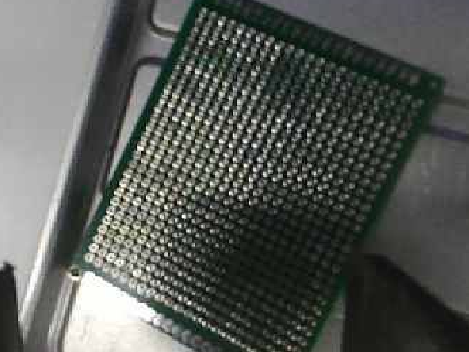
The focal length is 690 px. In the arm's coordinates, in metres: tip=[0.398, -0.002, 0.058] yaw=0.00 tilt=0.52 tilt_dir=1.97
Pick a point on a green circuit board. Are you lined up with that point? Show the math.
Green circuit board: at (271, 143)
Spot straight below the gripper: (228, 284)
Offset right in the picture ≈ 0.012 m
Offset up in the picture ≈ 0.032 m
Picture right, in the arm's axes = (cos(yaw), sin(yaw)) = (cos(0.00), sin(0.00)) = (1.000, 0.000)
Picture up, in the arm's axes = (-sin(yaw), cos(yaw)) = (0.000, 1.000)
Move = offset right * picture right + offset up * picture up = 0.012 * (1.000, 0.000) + 0.032 * (0.000, 1.000) = (0.012, 0.032) m
Target = tip + move = (0.398, -0.002) + (0.012, 0.032) = (0.410, 0.030) m
Distance to move = sqrt(0.012^2 + 0.032^2) = 0.034 m
Lined up (within 0.02 m)? 0.034 >= 0.02, so no
